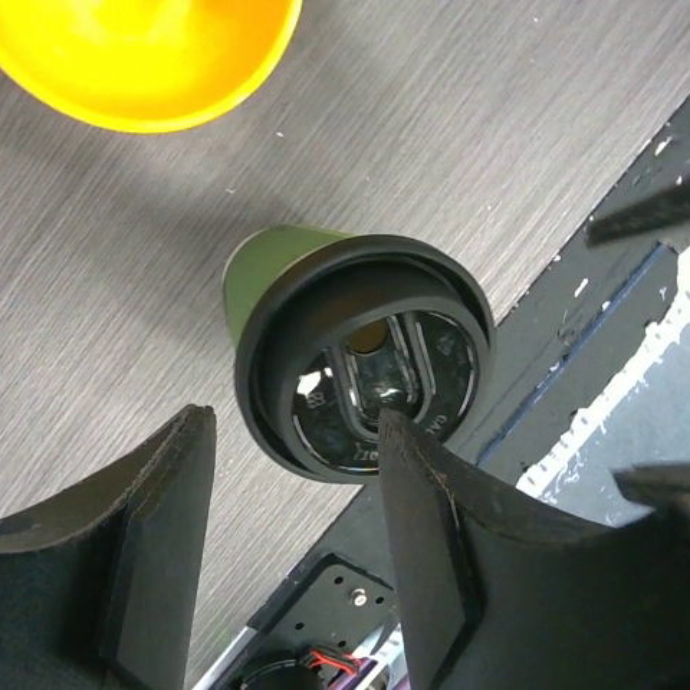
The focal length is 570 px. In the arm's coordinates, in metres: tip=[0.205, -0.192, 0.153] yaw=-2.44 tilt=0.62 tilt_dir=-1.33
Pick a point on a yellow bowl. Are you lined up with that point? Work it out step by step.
Yellow bowl: at (125, 65)
Spot straight below the gripper: (279, 394)
Offset right in the picture ≈ -0.032 m
Offset up in the picture ≈ 0.097 m
Picture right, in the arm's axes = (cos(yaw), sin(yaw)) = (cos(-2.44), sin(-2.44)) = (-0.764, -0.645)
Picture up, in the arm's axes = (-sin(yaw), cos(yaw)) = (0.645, -0.764)
Move = offset right · picture right + offset up · picture up = -0.032 · (-0.764, -0.645) + 0.097 · (0.645, -0.764) = (0.087, -0.053) m
Target = tip + move = (0.205, -0.192) + (0.087, -0.053) = (0.292, -0.245) m
Length of the move = √(0.087² + (-0.053)²) = 0.102 m
Lined up (within 0.02 m)? 0.102 ≥ 0.02, so no
